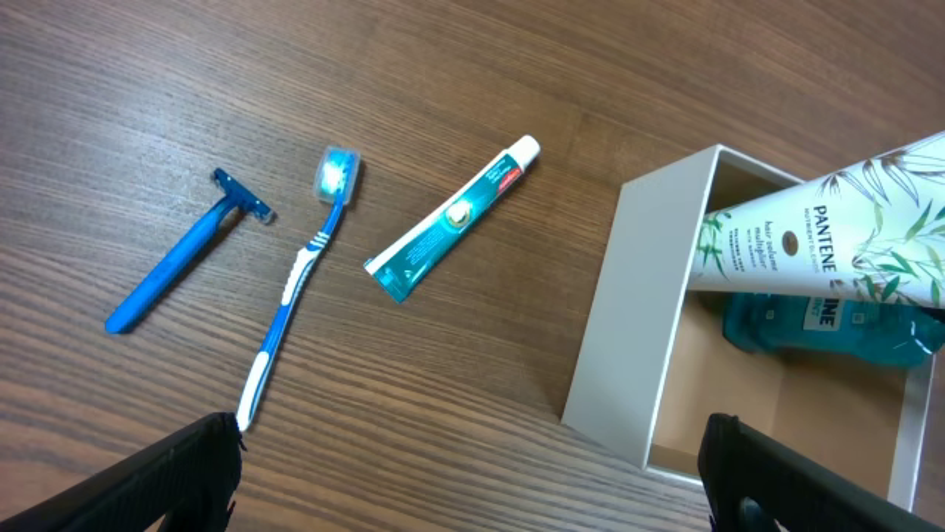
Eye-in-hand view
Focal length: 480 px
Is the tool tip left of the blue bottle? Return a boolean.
true
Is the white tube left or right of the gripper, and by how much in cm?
15.6 centimeters to the right
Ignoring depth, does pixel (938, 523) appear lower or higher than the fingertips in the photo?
lower
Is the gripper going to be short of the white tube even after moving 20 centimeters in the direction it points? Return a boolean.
false
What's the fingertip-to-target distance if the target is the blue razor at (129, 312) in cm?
26.6 centimeters
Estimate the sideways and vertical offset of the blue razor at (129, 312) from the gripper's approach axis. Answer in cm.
19.8 centimeters to the left, 7.1 centimeters down
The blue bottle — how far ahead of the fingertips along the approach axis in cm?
14.8 centimeters
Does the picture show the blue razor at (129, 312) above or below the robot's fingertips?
above
